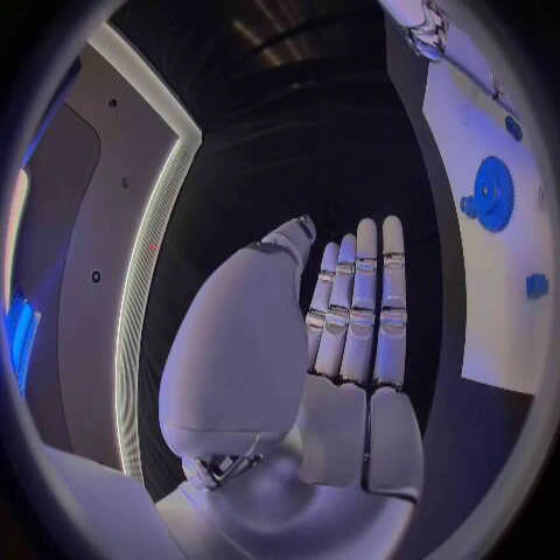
- range to the spot at 154,216: 1.086 m
- true distance the spot at 243,149 to the spot at 183,263: 0.738 m
- depth at the spot at 183,263: 0.914 m
- measured depth of the spot at 305,196: 0.662 m
- the spot at 258,161 depth estimate: 0.848 m
- the spot at 155,151 range from camera: 0.997 m
